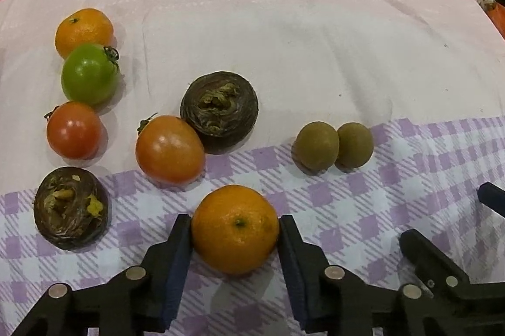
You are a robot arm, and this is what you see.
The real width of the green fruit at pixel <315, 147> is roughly 0.023 meters.
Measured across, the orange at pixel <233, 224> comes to 0.036 meters.
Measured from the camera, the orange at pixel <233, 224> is 0.104 meters away.
